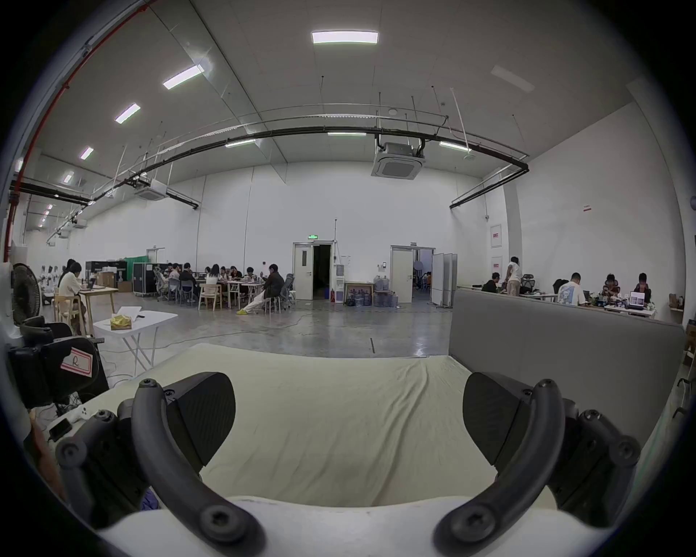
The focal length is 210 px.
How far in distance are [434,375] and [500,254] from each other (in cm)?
781.8

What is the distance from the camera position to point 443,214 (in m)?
7.37

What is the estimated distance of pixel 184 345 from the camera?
7.483ft

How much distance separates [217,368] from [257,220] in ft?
24.05

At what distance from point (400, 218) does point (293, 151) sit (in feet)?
15.36

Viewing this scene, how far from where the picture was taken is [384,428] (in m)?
0.66

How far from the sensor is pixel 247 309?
473.6cm

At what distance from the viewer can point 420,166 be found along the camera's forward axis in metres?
3.70

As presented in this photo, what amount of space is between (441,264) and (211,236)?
8929 millimetres

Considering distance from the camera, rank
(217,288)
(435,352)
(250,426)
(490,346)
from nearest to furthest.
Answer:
(250,426)
(490,346)
(435,352)
(217,288)

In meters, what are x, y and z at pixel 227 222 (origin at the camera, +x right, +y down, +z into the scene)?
(-4.831, -2.285, 7.197)

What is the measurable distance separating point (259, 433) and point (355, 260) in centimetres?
694.6

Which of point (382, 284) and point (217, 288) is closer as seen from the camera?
point (217, 288)

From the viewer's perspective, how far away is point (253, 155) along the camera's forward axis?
20.537 ft

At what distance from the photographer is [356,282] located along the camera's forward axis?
7.06 meters

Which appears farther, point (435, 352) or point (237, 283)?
point (237, 283)

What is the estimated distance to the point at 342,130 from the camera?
10.441 ft

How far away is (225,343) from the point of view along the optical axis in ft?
8.70

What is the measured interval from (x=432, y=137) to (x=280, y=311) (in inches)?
212.95

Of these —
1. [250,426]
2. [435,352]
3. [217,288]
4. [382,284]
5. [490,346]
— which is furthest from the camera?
[382,284]

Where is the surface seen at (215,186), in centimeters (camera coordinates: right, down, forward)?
(-568.6, -396.4, 709.8)

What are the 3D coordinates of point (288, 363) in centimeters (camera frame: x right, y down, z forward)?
(-38.7, 55.0, 123.0)

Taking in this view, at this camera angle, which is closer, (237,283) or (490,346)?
(490,346)
